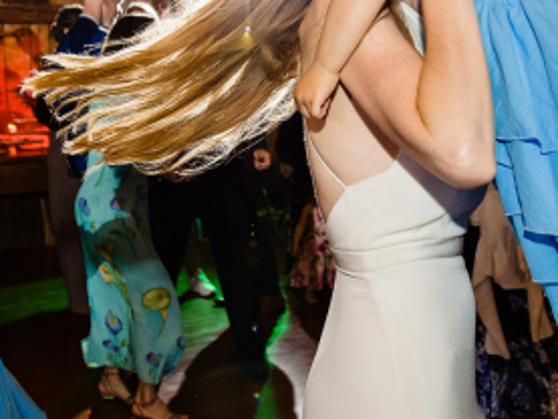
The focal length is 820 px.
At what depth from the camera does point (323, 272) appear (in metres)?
4.99

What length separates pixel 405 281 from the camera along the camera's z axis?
1.35 meters

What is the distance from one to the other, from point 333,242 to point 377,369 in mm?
233

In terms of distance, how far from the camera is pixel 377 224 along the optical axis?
1.35m

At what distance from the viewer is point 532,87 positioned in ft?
3.68

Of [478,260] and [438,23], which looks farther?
[478,260]

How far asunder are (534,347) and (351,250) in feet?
6.82

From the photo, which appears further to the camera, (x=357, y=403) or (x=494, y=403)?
(x=494, y=403)

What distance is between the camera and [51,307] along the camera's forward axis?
517cm

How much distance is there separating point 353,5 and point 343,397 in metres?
0.64

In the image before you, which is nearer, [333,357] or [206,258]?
[333,357]

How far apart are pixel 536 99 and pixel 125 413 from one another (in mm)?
2713

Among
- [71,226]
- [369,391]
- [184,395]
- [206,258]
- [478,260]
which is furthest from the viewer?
[206,258]

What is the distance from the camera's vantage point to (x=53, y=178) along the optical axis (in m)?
4.42

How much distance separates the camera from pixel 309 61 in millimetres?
1338

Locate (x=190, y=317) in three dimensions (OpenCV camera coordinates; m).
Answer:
(-0.53, 0.64, 4.88)

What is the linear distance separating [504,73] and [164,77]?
70 cm

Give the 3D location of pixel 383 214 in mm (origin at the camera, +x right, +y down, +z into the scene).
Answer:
(170, 8, 1350)

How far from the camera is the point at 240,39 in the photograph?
1.53 metres

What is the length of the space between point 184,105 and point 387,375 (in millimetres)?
634

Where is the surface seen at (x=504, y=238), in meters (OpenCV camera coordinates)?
(0.81, 0.10, 2.98)

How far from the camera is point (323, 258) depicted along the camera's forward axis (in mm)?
4953

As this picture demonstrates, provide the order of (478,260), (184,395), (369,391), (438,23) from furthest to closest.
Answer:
(184,395) → (478,260) → (369,391) → (438,23)
